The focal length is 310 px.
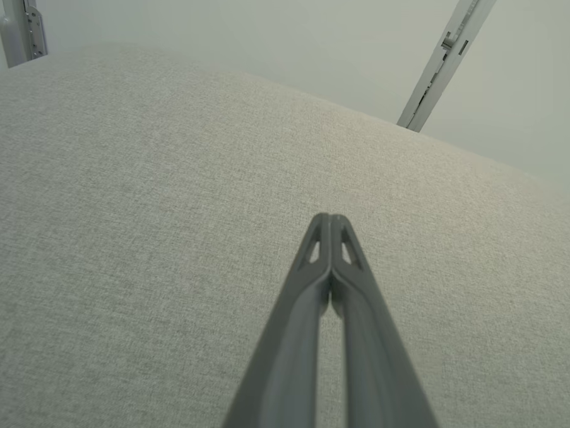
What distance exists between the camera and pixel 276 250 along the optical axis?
0.743 feet

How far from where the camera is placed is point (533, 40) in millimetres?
648

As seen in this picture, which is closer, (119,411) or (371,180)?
(119,411)

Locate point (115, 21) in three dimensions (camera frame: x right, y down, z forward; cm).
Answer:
(-41.7, -47.5, 78.1)

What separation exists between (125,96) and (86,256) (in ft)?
0.66

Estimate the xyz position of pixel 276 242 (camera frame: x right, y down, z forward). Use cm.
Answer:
(-0.6, 2.1, 23.1)

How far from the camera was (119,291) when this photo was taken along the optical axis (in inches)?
7.30

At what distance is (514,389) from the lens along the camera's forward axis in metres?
0.20

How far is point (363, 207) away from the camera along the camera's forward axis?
0.923 ft

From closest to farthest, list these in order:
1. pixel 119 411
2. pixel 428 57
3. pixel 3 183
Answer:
pixel 119 411, pixel 3 183, pixel 428 57

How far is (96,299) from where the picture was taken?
0.18 meters

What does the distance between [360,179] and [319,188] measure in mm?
54

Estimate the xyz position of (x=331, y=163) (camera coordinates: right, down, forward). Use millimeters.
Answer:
(49, -53, 320)

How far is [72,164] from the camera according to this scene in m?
0.24

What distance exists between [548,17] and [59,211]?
0.96m

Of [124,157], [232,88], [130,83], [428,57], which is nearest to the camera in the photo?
[124,157]

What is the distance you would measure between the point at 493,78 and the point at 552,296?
0.69 m

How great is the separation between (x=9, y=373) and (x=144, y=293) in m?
0.07

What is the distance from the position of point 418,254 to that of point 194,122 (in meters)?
0.25

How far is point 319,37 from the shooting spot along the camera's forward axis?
734mm

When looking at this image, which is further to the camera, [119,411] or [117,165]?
[117,165]

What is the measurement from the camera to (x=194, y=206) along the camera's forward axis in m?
0.24

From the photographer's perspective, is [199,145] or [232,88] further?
[232,88]
